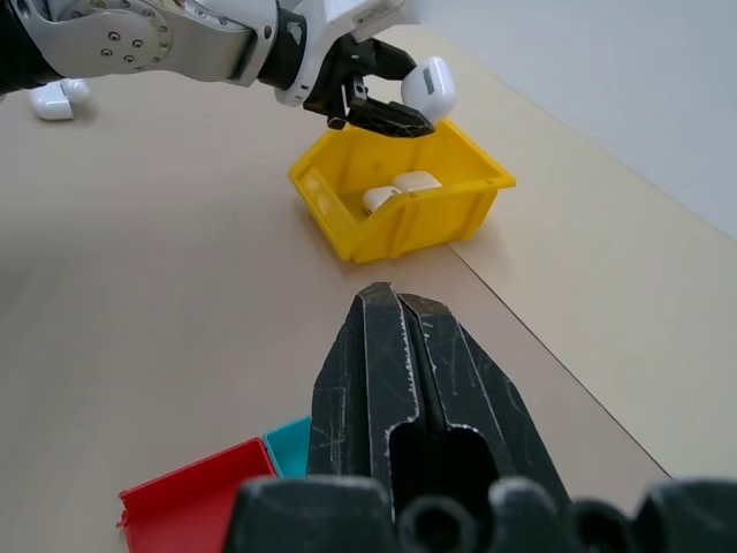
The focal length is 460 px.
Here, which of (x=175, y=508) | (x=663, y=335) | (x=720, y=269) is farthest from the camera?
(x=720, y=269)

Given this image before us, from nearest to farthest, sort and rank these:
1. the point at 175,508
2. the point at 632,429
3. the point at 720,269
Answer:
the point at 175,508, the point at 632,429, the point at 720,269

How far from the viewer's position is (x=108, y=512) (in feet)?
0.770

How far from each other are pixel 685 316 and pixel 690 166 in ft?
0.790

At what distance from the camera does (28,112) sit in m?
0.474

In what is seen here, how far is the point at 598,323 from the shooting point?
0.413m

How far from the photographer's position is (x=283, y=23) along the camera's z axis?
29.5cm

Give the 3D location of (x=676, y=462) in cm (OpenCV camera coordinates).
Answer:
(22.9, 13.7, 32.6)

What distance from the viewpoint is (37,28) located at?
240 millimetres

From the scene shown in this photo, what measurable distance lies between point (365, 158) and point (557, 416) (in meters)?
0.285

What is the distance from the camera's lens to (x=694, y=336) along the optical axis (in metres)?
0.425

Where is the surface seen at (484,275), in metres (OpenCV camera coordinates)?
(0.115, 0.001, 0.427)

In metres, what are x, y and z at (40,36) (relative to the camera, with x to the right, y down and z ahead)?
(-0.174, -0.129, 0.243)

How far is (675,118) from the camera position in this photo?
570 mm

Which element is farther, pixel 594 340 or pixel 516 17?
pixel 516 17

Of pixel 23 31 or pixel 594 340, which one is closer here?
pixel 23 31

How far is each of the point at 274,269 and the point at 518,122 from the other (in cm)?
49.9

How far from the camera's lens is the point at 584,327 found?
0.406 meters

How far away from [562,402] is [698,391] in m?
0.134

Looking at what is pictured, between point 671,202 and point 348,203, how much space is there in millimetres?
456

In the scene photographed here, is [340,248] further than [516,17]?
No

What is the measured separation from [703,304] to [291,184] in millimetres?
441

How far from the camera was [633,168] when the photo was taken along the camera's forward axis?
2.054 feet
